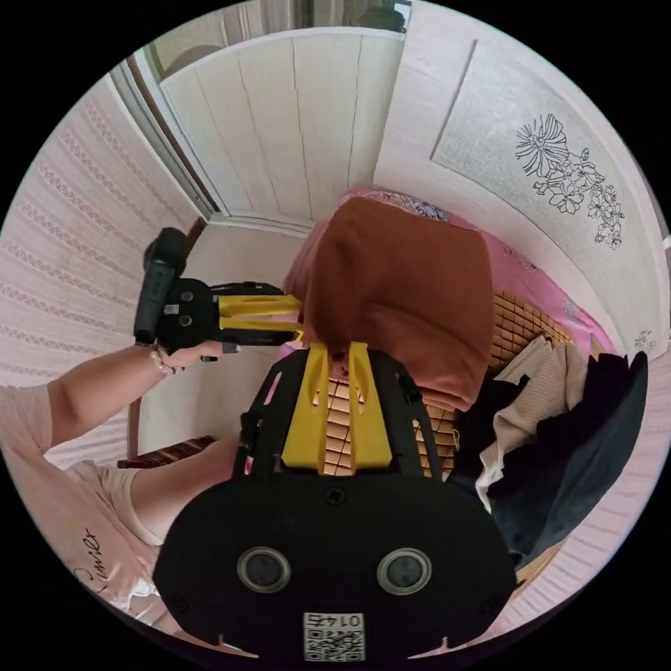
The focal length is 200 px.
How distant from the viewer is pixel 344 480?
1.86 inches

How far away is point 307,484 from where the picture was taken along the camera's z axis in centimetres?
4.6
